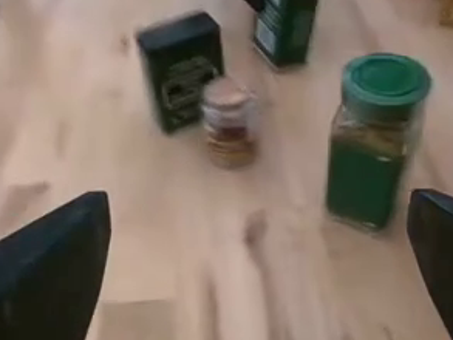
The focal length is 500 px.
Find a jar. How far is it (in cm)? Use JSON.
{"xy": [387, 81], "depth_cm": 26.0}
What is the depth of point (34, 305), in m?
0.072
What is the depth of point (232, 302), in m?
0.294
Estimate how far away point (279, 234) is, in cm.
32.5
